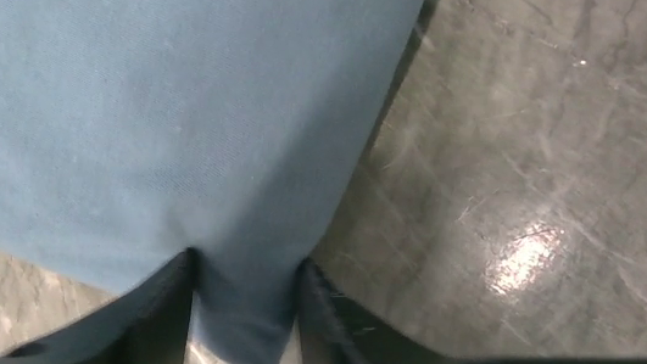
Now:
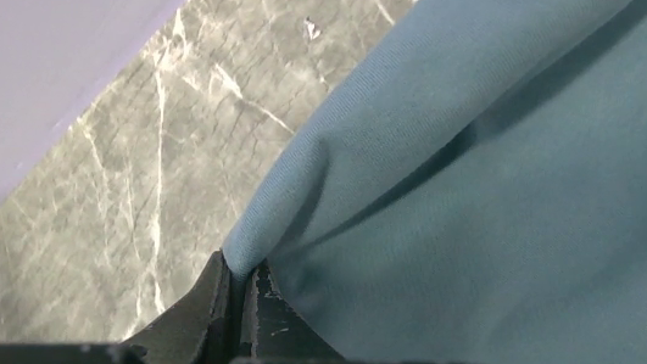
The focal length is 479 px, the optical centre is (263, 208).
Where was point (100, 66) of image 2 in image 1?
out of view
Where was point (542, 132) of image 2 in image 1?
out of view
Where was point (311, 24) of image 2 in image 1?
out of view
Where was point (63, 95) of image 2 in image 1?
out of view
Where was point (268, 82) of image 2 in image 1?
out of view
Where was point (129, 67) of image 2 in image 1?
out of view
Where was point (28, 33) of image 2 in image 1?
out of view
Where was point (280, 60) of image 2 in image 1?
out of view
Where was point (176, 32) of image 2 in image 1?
out of view
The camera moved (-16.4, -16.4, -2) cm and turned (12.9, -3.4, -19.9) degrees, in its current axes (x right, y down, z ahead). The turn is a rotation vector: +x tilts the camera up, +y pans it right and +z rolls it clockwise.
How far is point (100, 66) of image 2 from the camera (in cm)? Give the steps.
Match in image 1: out of view, so can't triangulate
Depth by eye ≈ 33.7 cm
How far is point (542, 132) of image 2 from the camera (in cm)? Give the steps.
Match in image 1: out of view, so can't triangulate
Depth by eye ≈ 17.0 cm
